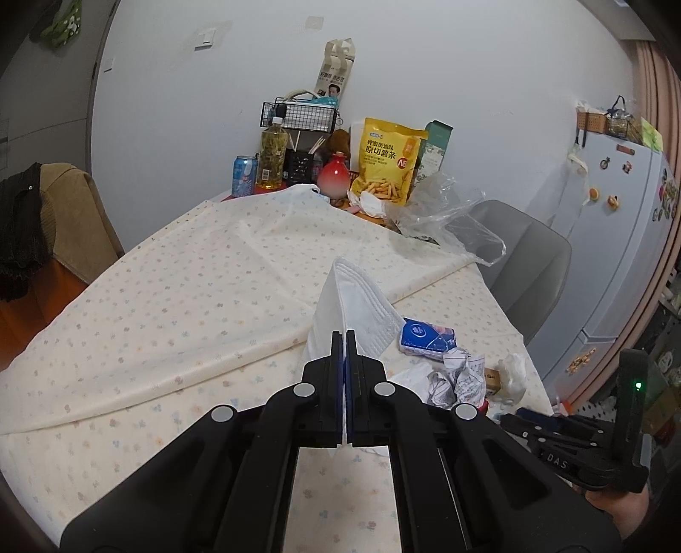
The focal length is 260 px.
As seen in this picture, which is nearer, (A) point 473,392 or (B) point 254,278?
(A) point 473,392

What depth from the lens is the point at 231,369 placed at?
8.70 inches

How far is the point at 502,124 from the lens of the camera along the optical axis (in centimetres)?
82.1

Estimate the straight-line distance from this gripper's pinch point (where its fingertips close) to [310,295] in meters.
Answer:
0.224

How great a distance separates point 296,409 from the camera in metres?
0.070

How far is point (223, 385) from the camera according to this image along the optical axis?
0.208 m

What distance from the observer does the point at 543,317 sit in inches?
21.27

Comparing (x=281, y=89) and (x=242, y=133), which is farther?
(x=242, y=133)

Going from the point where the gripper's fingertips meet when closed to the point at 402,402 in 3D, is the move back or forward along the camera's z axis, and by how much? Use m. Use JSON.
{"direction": "back", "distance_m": 0.059}

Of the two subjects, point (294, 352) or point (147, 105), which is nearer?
point (294, 352)

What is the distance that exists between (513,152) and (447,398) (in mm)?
1137

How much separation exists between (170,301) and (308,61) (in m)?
0.977

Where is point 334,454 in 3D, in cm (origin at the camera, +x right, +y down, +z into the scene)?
(-0.5, 14.9, 17.7)

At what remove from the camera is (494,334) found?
0.361 m

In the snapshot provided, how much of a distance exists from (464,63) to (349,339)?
1.165 meters

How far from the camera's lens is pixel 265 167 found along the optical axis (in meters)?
0.744

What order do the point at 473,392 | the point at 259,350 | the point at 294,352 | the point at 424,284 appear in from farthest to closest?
the point at 424,284 > the point at 294,352 > the point at 259,350 > the point at 473,392

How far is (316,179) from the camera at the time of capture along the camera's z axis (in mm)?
832

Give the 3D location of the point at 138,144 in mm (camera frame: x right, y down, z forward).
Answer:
(-1010, -643, 902)

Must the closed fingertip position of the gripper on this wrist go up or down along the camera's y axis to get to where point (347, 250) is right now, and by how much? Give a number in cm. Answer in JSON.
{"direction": "up", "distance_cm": 7.6}

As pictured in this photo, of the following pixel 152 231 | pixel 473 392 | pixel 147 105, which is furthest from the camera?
pixel 152 231

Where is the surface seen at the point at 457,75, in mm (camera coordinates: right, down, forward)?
(466, -785, 744)

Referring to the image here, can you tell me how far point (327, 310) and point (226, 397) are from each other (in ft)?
0.446

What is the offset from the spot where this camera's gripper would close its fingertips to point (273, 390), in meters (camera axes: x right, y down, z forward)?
(-0.061, 0.074, 0.089)

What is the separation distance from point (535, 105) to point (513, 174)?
1.228 ft

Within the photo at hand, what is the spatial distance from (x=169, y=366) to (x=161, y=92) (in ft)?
4.249

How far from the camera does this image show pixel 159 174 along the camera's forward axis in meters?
0.985
